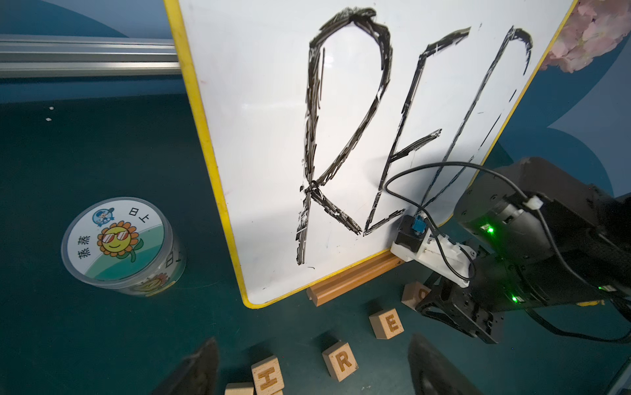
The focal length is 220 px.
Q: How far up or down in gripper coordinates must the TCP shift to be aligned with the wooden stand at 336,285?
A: down 10.9cm
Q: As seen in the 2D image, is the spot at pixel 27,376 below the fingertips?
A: yes
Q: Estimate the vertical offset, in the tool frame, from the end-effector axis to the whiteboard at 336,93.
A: up 8.9cm
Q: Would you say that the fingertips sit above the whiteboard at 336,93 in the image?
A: no
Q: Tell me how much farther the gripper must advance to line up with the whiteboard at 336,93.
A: 10.0cm
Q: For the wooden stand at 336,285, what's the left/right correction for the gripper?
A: right 3.1cm
